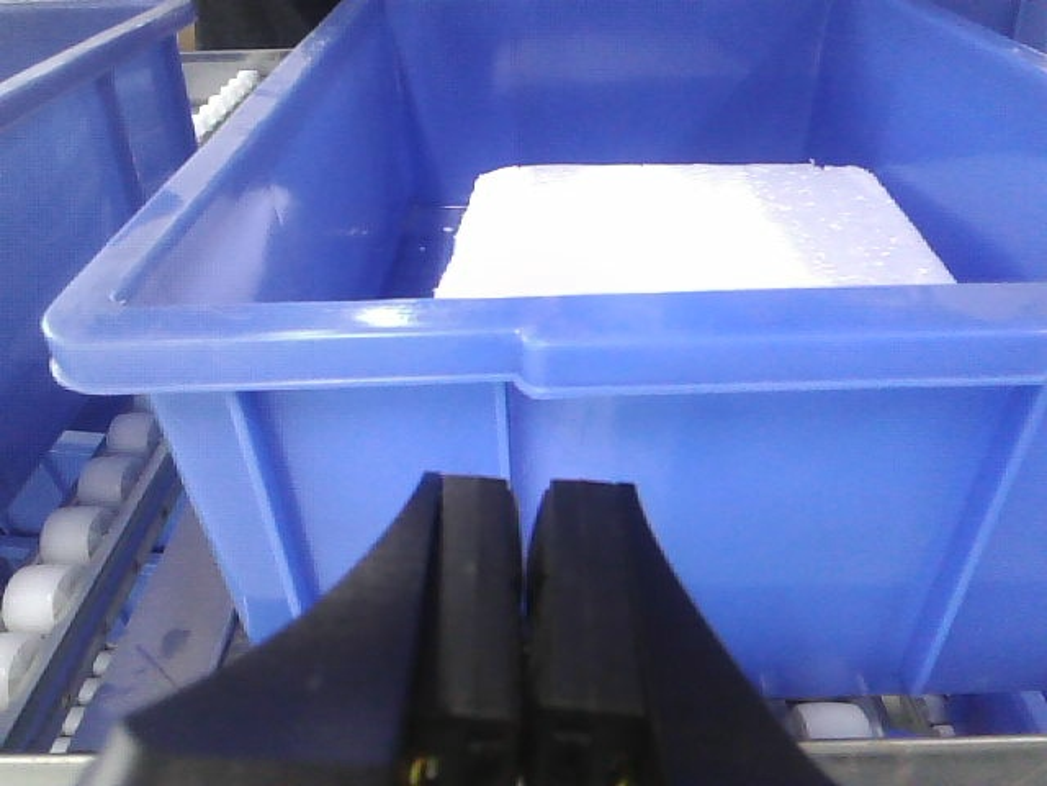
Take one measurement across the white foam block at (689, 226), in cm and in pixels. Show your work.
Real size ~ 24.1 cm
Opposite edges: (457, 233), (908, 220)
Size in pixels = sqrt((908 - 457)**2 + (233 - 220)**2) = 451 px
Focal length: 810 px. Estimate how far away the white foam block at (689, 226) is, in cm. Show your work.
Distance from the camera = focal length * real size / size in pixels = 810 * 24.1 / 451 = 43.3 cm
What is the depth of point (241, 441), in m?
0.207
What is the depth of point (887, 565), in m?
0.245
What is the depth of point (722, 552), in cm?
24.0
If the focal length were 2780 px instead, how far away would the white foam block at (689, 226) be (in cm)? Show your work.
Distance from the camera = focal length * real size / size in pixels = 2780 * 24.1 / 451 = 148.6 cm
